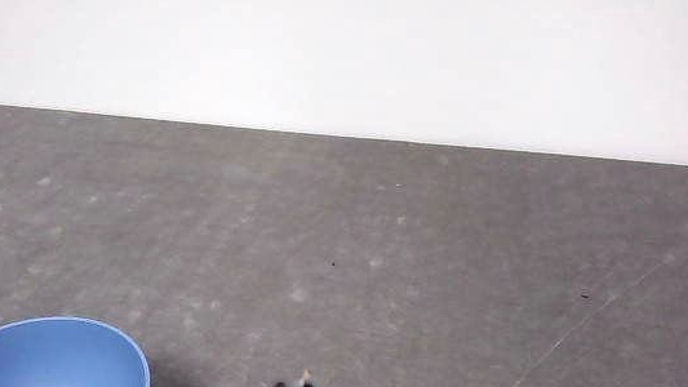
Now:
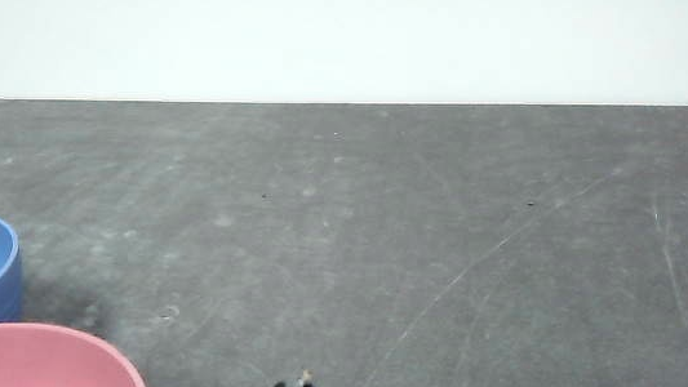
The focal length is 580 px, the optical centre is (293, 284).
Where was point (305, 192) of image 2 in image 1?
[372, 263]
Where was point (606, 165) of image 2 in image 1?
[658, 250]
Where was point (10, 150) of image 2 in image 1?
[92, 186]
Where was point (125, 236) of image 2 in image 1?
[211, 308]
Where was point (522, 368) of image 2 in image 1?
out of view
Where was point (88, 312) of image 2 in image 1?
out of view
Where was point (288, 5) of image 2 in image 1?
[358, 47]
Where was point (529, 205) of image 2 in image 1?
[584, 297]
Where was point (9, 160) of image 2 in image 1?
[93, 199]
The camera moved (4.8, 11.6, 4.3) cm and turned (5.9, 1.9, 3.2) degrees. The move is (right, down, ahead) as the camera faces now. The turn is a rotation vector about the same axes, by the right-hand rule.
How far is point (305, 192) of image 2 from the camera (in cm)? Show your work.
Match in image 1: (372, 263)
Lens distortion: small
Corrected for the turn = (372, 263) rotated by (-5.9, -1.9, -3.2) degrees = (353, 319)
Disparity in y = 319 − 192 = 127 px
Pixels from centre = 319 − 284 = 35 px
Depth = (focal length × move down − pixels from centre × move ahead) ÷ disparity = (580 × 11.6 − 35 × 4.3) ÷ 127 = (6728 − 150.5) ÷ 127 = 6577.5 ÷ 127 = 51.8 cm
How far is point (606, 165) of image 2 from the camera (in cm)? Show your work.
Match in image 1: (658, 250)
Lens distortion: small
Corrected for the turn = (658, 250) rotated by (-5.9, -1.9, -3.2) degrees = (630, 290)
Disparity in y = 290 − 165 = 125 px
Pixels from centre = 290 − 284 = 6 px
Depth = (focal length × move down − pixels from centre × move ahead) ÷ disparity = (580 × 11.6 − 6 × 4.3) ÷ 125 = (6728 − 25.8) ÷ 125 = 6702.2 ÷ 125 = 53.6 cm
